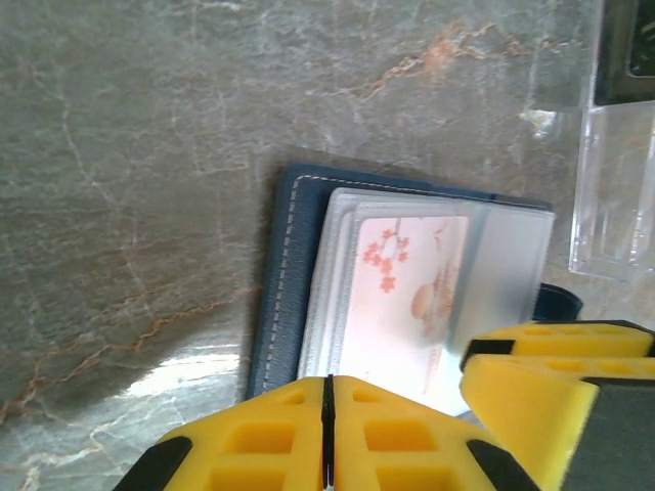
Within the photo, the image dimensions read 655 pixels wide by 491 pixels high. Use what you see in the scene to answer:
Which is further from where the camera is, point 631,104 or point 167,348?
point 631,104

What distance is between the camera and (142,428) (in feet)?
0.320

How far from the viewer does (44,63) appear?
0.069 meters

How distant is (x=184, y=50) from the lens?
0.268 ft

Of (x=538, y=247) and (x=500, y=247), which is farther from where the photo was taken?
(x=538, y=247)

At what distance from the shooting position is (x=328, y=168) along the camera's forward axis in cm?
10.9

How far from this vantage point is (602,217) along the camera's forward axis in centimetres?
24.9

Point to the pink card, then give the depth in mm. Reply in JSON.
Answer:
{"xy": [405, 276], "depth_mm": 138}

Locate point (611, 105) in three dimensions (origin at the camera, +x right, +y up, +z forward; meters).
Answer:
(0.145, 0.071, 0.201)

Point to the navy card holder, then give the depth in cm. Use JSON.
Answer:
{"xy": [278, 276], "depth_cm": 10.7}

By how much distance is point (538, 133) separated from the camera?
0.589 feet

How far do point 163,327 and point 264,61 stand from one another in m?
0.066

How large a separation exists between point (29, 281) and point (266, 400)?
0.050 m

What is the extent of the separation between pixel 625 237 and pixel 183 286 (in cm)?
28.2

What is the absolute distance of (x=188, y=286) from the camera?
0.314 ft

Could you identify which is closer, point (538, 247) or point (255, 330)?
point (255, 330)

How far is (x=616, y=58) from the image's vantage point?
0.609 ft

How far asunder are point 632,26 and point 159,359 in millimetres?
228

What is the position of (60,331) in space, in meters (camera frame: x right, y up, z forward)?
(-0.053, -0.017, 0.081)
